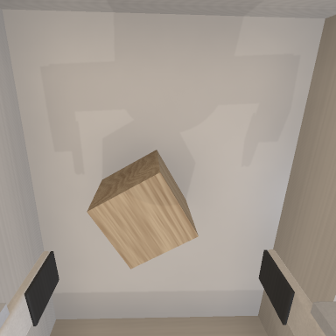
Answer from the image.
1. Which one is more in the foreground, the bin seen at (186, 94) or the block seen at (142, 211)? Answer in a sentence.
From the camera's viewpoint, the closer of the bin seen at (186, 94) and the block seen at (142, 211) is the block.
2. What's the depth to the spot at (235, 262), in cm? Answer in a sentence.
Measured from the camera, the spot at (235, 262) is 20.7 centimetres away.
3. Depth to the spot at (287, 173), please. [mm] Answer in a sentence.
The distance between the lens and the spot at (287, 173) is 182 millimetres.
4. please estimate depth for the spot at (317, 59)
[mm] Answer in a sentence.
The camera is separated from the spot at (317, 59) by 155 millimetres.
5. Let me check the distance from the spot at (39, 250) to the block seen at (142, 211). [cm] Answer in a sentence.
The estimated distance from the block seen at (142, 211) to the spot at (39, 250) is 11.0 centimetres.
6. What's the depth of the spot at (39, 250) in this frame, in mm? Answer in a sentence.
In camera coordinates, the spot at (39, 250) has a depth of 179 millimetres.
